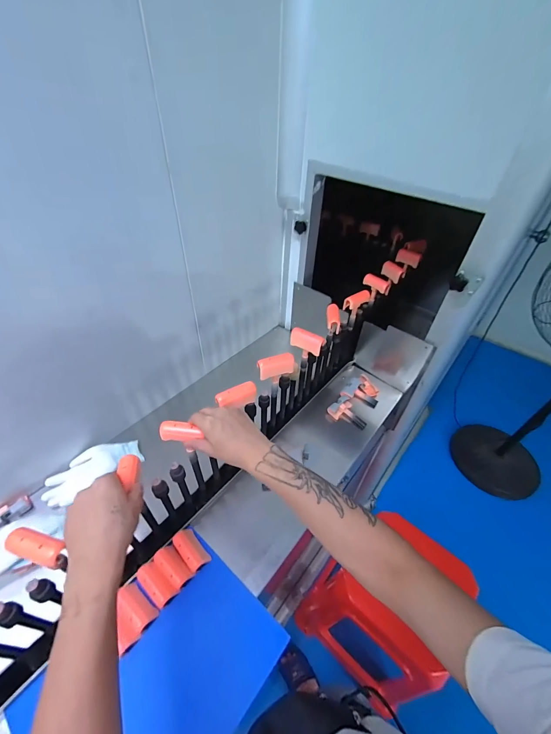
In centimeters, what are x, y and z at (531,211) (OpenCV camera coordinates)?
(46.5, -28.3, 55.4)

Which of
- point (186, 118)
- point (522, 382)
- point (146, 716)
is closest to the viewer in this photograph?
point (146, 716)

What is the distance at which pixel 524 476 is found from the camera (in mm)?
1623

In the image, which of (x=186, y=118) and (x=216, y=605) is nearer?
(x=216, y=605)

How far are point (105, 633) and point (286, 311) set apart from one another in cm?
95.7

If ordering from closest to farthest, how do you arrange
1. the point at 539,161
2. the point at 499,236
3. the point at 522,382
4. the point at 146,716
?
the point at 146,716 < the point at 539,161 < the point at 499,236 < the point at 522,382

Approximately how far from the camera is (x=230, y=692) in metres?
0.491

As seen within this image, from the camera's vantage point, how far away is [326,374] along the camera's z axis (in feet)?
3.068

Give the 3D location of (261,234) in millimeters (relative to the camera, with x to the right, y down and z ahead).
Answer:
(-42, -404, 931)

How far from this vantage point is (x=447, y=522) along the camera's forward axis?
2.053 m

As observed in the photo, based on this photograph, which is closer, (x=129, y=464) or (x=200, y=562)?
(x=129, y=464)

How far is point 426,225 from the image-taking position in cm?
101.3

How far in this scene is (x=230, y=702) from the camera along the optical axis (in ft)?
1.587

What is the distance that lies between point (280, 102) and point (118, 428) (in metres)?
0.866

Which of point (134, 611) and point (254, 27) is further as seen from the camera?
point (254, 27)

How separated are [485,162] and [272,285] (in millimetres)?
624

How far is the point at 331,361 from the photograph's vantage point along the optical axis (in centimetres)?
92.6

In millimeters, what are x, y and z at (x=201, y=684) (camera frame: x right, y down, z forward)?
(-119, 511, 490)

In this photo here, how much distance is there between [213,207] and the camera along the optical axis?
2.893ft

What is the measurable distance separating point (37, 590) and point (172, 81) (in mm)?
1025

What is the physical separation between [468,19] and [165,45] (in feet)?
1.978

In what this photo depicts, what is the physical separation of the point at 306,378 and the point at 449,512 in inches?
70.79

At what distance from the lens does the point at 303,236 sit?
881mm
